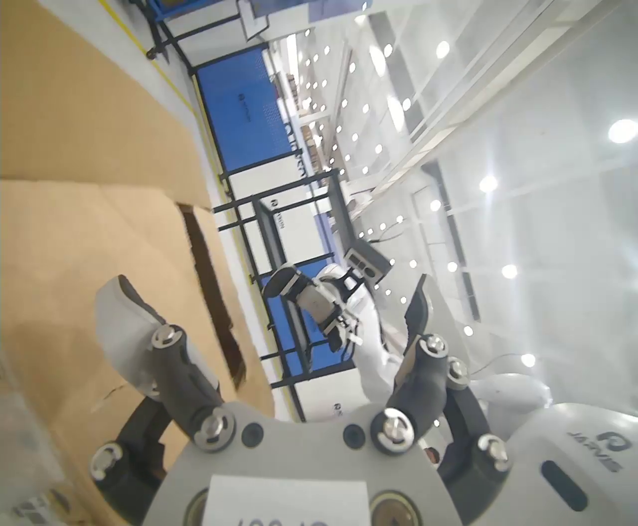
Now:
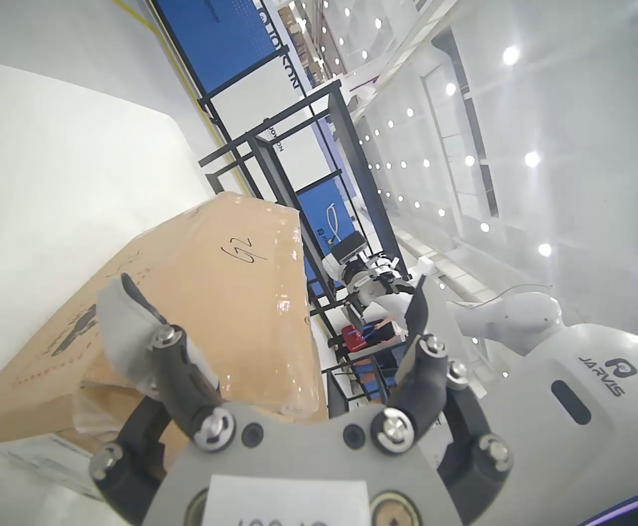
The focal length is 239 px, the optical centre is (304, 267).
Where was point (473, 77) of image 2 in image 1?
[455, 198]
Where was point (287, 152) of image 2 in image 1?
[288, 231]
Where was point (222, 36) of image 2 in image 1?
[251, 133]
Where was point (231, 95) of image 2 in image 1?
[247, 176]
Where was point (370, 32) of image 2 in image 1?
[371, 154]
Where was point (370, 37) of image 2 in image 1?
[371, 158]
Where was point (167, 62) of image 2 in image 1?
[201, 141]
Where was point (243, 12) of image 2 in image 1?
[272, 119]
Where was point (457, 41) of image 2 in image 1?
[442, 169]
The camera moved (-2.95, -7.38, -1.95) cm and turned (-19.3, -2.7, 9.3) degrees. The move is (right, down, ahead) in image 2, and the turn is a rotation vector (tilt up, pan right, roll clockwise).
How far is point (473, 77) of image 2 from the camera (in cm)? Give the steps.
In image 1: (455, 198)
Lens distortion: too large to triangulate
Depth by eye ≈ 379.8 cm
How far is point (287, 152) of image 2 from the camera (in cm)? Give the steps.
In image 1: (288, 231)
Lens distortion: small
With the camera's turn undone = (288, 231) rotated by (19.3, 2.7, -9.3) degrees = (285, 144)
Disparity in y = 144 - 152 = -8 px, too small to triangulate
Depth by eye ≈ 285.3 cm
